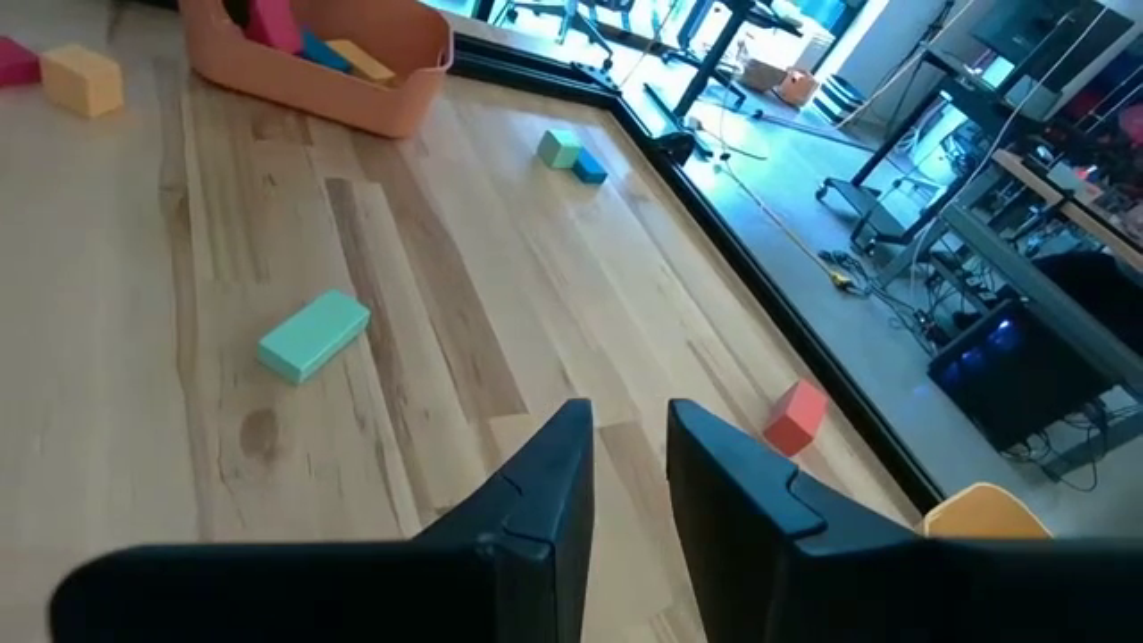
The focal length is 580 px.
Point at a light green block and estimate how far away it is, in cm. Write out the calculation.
Position in the image: (324, 327)
Edge pixels: (272, 369), (352, 301)
Apparent size = sqrt((352 - 272)^2 + (369 - 301)^2) = 105 px
Physical size ≈ 6.1 cm
Depth = focal length * physical size / apparent size = 580 * 6.1 / 105 = 33.7 cm
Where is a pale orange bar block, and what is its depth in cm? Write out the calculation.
Position in the image: (81, 74)
Edge pixels: (82, 47), (82, 115)
Apparent size = 115 - 47 = 68 px
Physical size ≈ 4.3 cm
Depth = focal length * physical size / apparent size = 580 * 4.3 / 68 = 36.7 cm
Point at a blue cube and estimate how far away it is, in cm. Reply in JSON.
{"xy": [590, 170], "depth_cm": 61.7}
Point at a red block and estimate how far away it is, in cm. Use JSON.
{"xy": [272, 29], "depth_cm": 44.6}
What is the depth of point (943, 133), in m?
3.322
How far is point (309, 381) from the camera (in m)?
0.321
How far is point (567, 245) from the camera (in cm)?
52.6
